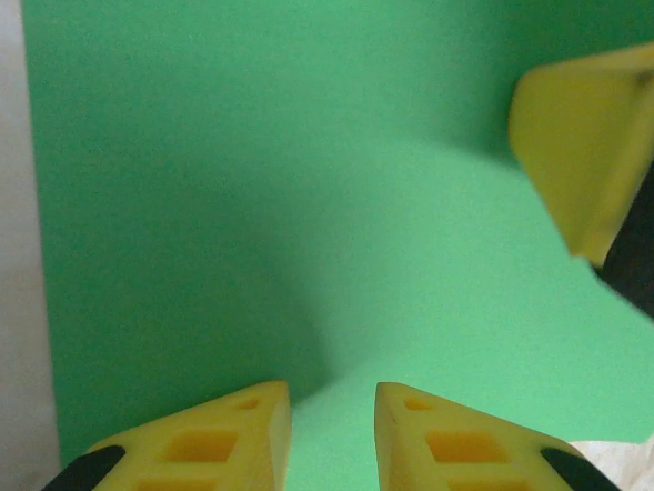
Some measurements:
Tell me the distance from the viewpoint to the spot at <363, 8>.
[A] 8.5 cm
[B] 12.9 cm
A
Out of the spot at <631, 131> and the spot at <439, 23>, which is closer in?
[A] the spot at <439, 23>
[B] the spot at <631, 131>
B
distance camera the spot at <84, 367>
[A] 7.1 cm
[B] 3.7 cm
A
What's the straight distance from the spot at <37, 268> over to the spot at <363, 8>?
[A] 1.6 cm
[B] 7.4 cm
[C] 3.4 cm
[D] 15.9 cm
B
